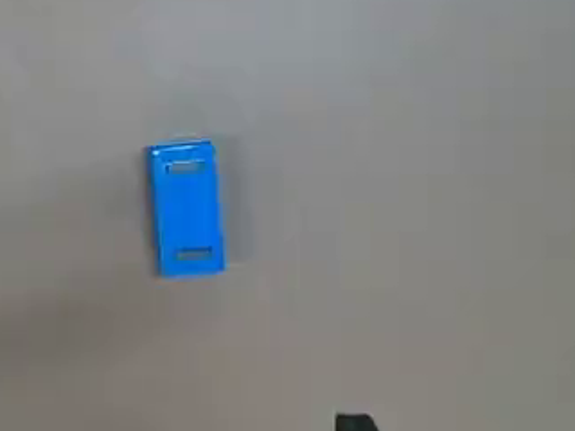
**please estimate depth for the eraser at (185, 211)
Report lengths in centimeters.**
55.0 centimeters.

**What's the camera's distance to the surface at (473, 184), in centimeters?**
62.9 centimeters.

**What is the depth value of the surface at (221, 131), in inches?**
22.9 inches.

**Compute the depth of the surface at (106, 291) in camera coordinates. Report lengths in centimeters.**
58.6 centimeters.

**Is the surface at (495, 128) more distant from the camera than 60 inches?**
No.

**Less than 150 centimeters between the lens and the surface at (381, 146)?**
Yes.

